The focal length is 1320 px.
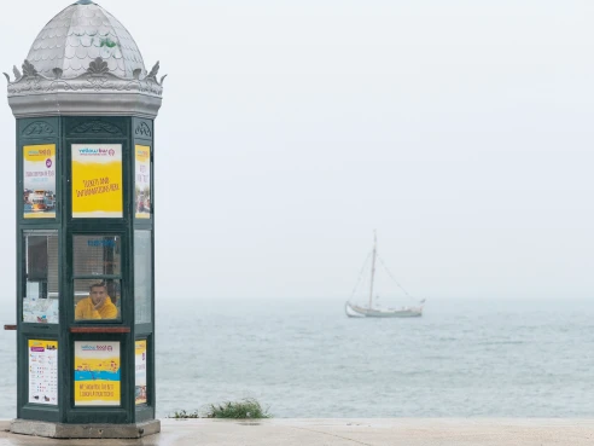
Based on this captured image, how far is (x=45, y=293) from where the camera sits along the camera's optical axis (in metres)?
12.9

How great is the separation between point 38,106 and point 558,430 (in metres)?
6.16

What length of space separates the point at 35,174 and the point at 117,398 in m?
2.28

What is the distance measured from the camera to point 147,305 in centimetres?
1287

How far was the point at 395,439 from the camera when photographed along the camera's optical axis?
1276 cm

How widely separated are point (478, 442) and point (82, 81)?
5.06 metres

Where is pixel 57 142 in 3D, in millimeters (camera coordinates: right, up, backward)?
(-2270, 766, -12559)

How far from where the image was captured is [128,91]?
41.0 ft

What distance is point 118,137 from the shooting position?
1256cm

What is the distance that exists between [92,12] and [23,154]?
1550mm

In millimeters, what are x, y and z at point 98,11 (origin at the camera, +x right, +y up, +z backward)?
(-1961, 2086, -13069)

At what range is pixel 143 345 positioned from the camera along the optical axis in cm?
1282

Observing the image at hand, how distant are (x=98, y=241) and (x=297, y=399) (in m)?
42.6

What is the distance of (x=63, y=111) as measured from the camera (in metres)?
12.5

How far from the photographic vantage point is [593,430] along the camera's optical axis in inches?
537

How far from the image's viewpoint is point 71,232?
12.6 m

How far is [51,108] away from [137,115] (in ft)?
2.65

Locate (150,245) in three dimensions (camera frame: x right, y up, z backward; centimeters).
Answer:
(-145, -23, -1309)
